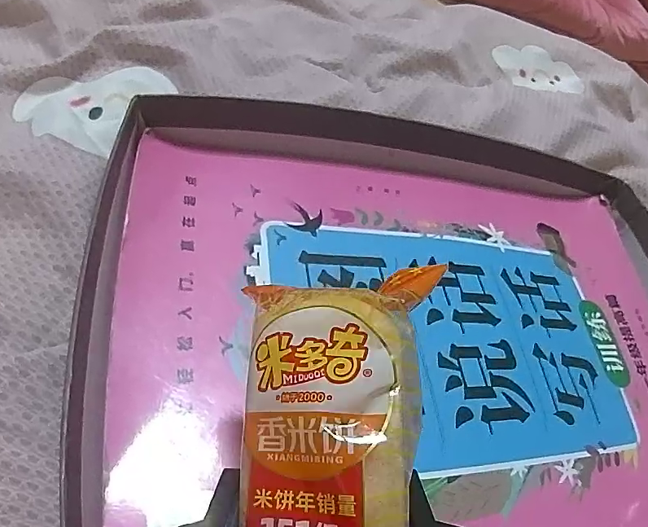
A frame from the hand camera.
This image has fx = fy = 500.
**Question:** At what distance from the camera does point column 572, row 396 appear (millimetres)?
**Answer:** Somewhere near 198 millimetres.

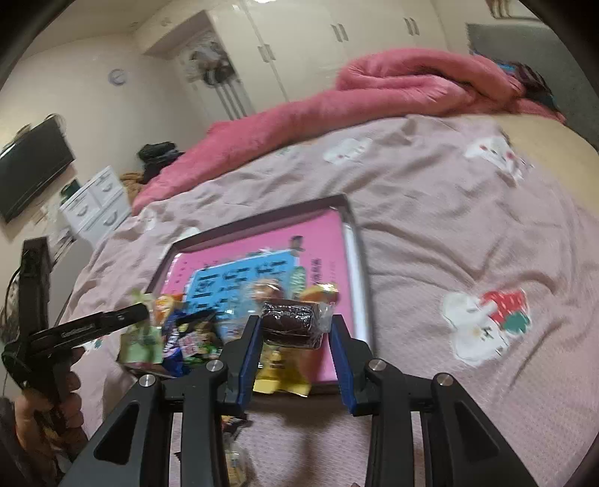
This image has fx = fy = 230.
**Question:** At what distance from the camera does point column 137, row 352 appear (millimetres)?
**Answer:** Somewhere near 206 millimetres.

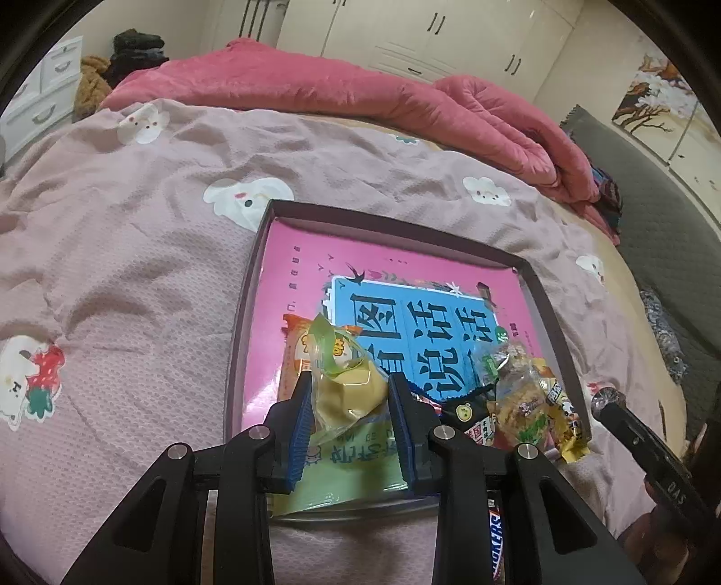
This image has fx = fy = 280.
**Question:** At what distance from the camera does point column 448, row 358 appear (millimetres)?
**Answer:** Somewhere near 215 millimetres.

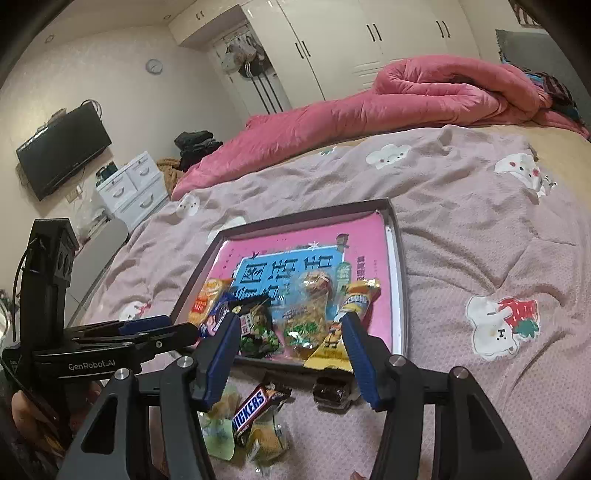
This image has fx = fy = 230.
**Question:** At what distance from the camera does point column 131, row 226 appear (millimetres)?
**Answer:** Somewhere near 1260 millimetres.

